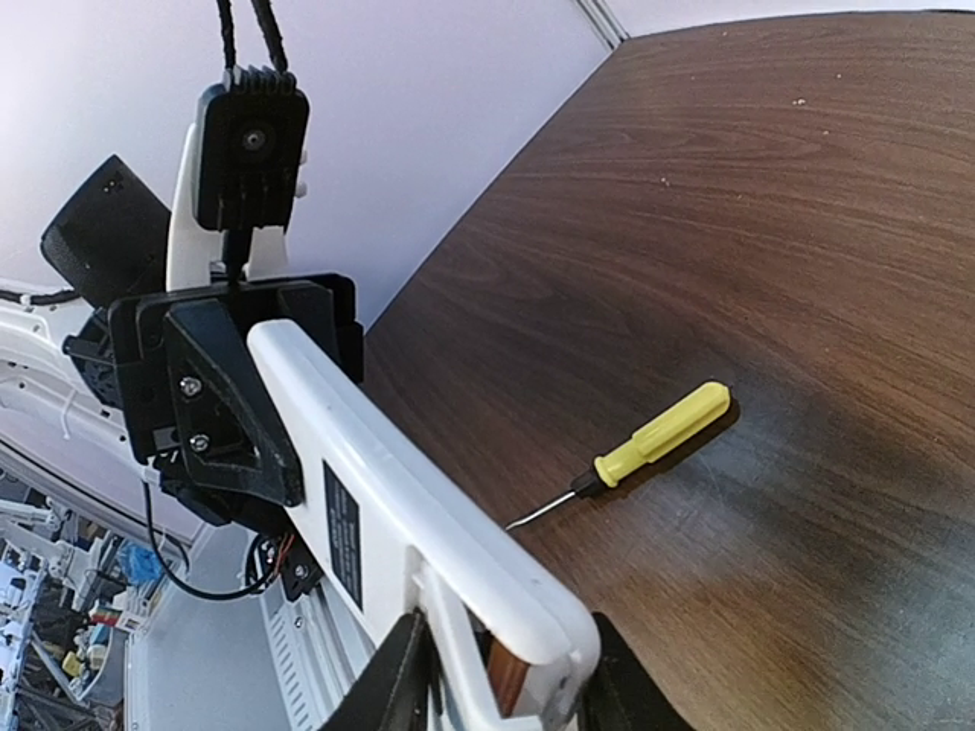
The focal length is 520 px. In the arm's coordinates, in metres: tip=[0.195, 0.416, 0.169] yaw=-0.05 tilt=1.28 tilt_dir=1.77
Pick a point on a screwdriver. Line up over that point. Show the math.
Screwdriver: pixel (698, 410)
Where the gripper would land: (731, 683)
Offset right in the image ≈ 0.020 m, after correcting for the viewing angle (in raw pixels, the point is left of the landing spot)
Offset up in the image ≈ 0.135 m
Image right, in the arm's axes = (cos(yaw), sin(yaw)) = (cos(-0.05), sin(-0.05)) = (0.999, -0.050)
Image up, in the arm's axes = (-sin(yaw), cos(yaw)) = (0.050, 0.999)
Move = offset right * image right + offset up * image up = 0.020 * (0.999, -0.050) + 0.135 * (0.050, 0.999) = (0.027, 0.134) m
New position = tip + move = (0.195, 0.416) + (0.027, 0.134) = (0.222, 0.550) m
Length of the move = sqrt(0.027^2 + 0.134^2) = 0.137 m
Lined up to begin with (within 0.02 m)? 0.137 >= 0.02, so no
